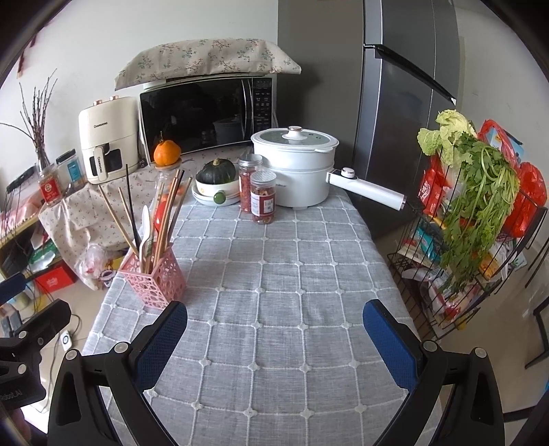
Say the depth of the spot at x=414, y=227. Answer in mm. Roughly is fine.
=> 540 mm
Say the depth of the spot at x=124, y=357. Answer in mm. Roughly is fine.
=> 56 mm
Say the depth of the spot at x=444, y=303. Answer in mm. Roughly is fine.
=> 354 mm
